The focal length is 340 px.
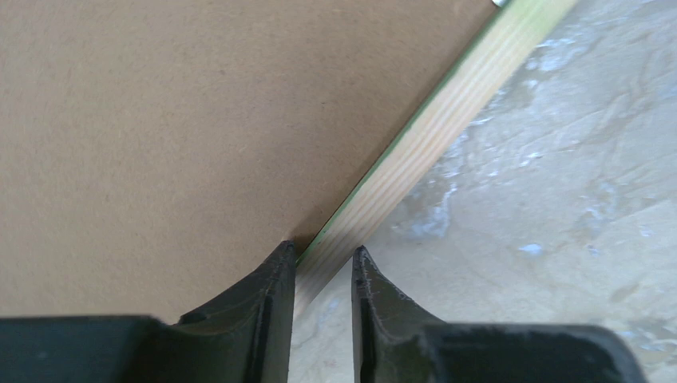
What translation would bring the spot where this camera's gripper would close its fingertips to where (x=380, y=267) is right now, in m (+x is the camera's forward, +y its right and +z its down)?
(0.013, 0.025, 0.010)

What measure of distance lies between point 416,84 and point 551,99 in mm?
52

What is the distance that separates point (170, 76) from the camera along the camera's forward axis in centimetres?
12.5

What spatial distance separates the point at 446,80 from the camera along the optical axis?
12.1cm

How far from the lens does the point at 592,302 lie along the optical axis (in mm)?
159

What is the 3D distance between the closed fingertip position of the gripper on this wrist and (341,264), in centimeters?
0.9

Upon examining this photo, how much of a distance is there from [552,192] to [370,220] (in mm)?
76

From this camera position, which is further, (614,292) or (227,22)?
(614,292)

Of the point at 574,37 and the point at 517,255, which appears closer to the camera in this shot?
the point at 574,37

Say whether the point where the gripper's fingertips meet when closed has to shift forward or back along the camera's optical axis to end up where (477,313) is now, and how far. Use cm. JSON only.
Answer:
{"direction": "forward", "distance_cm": 1.9}

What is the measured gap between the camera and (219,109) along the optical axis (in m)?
0.13

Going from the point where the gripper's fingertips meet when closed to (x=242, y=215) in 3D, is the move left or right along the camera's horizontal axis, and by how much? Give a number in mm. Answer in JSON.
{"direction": "left", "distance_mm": 34}

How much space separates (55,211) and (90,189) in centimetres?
2.3

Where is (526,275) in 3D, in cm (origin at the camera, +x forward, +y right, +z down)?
(15.7, 8.4, 3.7)

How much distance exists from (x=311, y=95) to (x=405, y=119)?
1.40 inches

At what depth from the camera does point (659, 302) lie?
0.16 metres

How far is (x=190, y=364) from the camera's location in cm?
4.6

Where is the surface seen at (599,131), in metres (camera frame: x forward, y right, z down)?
(0.130, 0.098, -0.024)

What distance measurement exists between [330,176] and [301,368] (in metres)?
0.12

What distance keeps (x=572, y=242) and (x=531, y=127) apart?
0.06 metres

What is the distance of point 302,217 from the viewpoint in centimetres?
14.0

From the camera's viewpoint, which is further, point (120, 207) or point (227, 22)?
point (120, 207)

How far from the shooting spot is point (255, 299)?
0.280ft

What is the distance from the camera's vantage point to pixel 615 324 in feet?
0.53

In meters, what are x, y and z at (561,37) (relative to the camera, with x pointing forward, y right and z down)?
(0.120, 0.077, -0.055)
